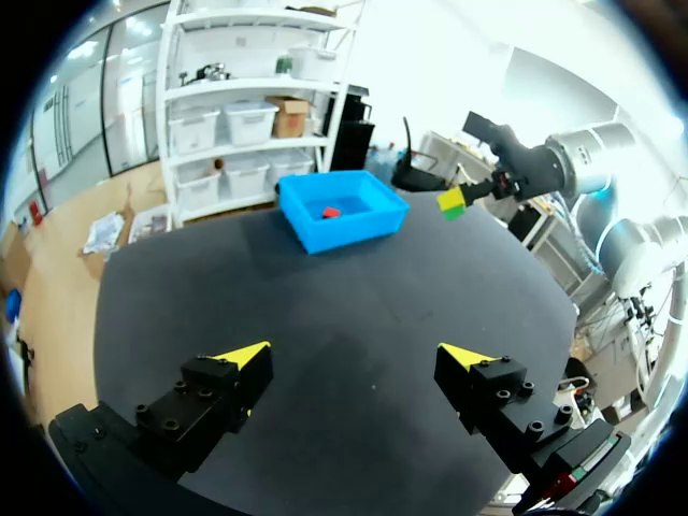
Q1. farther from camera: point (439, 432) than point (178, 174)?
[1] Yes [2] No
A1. [2] No

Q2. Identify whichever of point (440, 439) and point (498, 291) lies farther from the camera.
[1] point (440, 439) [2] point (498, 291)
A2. [2] point (498, 291)

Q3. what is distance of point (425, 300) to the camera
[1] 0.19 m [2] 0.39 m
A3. [2] 0.39 m

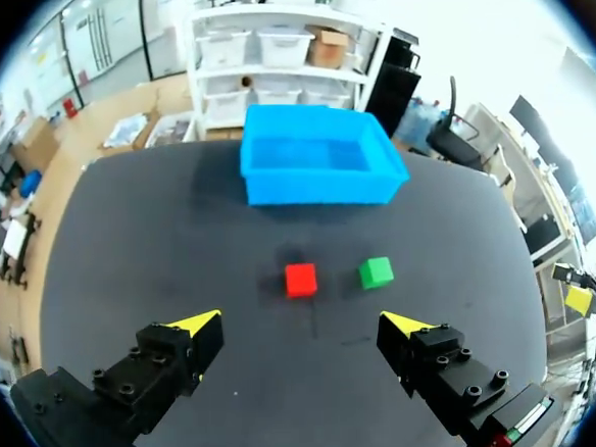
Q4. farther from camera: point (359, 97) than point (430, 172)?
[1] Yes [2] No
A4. [1] Yes

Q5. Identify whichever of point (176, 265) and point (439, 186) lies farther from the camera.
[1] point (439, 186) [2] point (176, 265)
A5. [1] point (439, 186)

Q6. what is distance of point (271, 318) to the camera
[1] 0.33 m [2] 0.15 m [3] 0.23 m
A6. [3] 0.23 m

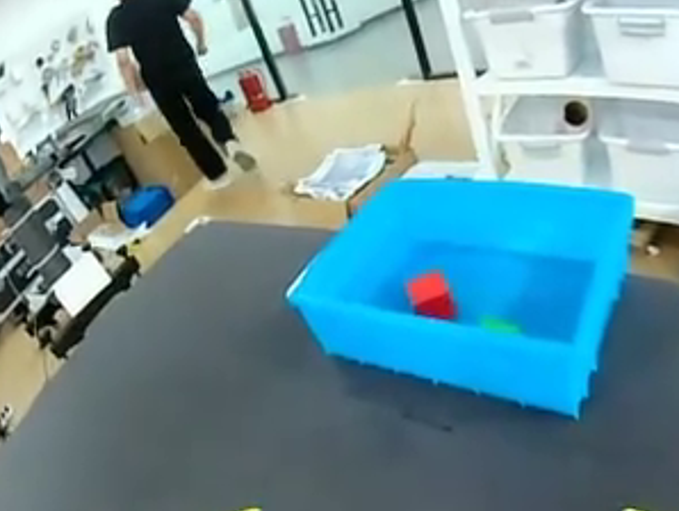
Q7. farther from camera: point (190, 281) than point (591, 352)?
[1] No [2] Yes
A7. [2] Yes

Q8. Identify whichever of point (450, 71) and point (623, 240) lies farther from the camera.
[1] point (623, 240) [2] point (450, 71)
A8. [2] point (450, 71)

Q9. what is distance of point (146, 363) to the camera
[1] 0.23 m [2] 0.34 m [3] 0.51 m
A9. [3] 0.51 m

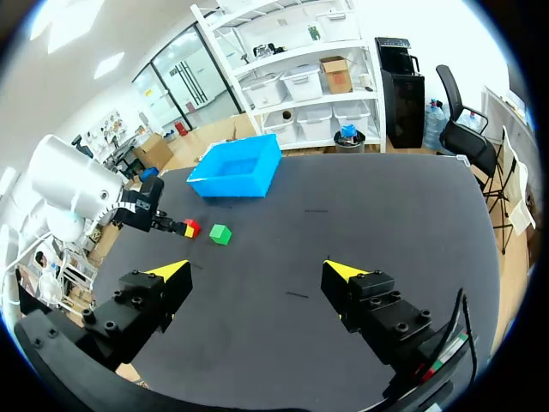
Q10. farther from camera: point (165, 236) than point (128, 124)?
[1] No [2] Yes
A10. [1] No

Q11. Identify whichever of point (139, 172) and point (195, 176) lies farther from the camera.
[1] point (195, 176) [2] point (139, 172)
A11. [2] point (139, 172)

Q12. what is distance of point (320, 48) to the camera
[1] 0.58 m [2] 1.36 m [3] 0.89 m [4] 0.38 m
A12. [3] 0.89 m

